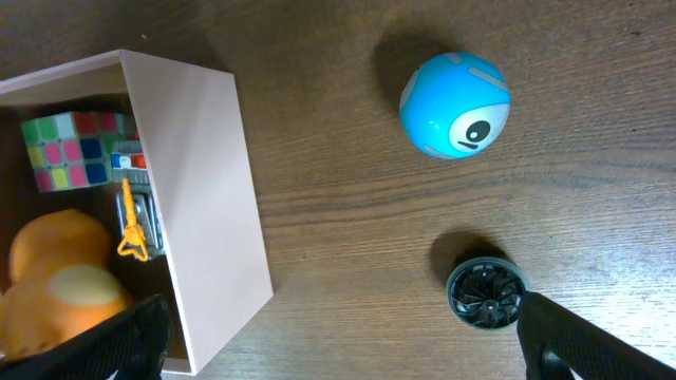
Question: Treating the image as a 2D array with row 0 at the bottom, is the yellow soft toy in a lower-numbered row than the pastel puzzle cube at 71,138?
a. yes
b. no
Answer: a.

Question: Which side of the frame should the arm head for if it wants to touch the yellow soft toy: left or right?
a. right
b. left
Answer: b.

